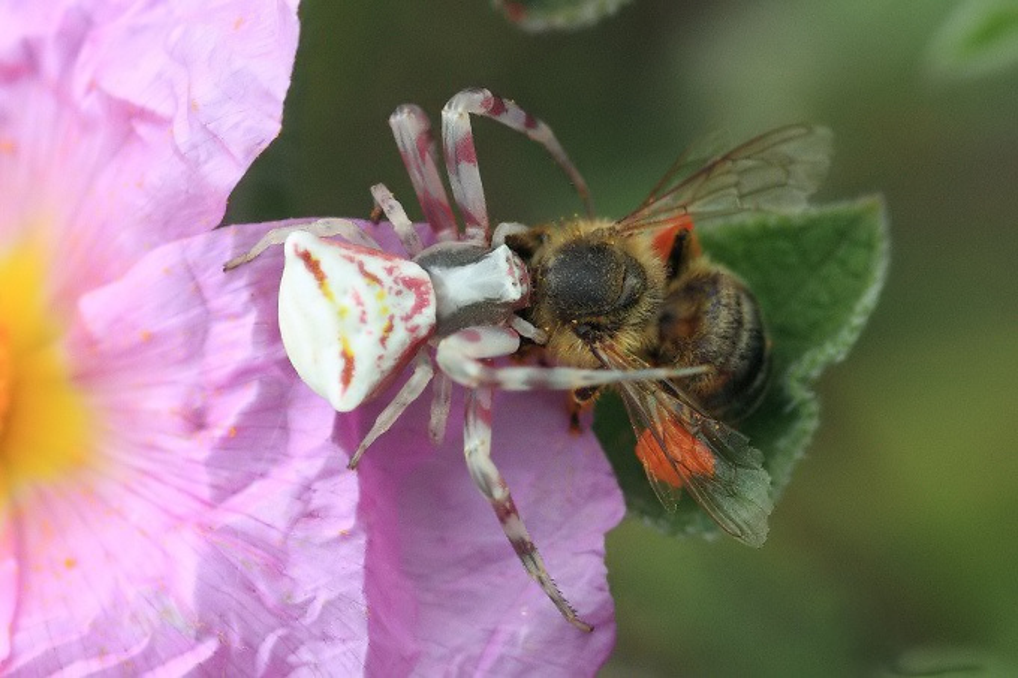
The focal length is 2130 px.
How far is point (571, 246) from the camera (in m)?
0.08
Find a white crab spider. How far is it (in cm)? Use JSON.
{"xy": [427, 306], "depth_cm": 7.9}
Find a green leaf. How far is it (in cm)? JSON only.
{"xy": [801, 330], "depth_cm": 8.7}
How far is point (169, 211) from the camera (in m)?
0.08
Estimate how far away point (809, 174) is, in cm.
8.5
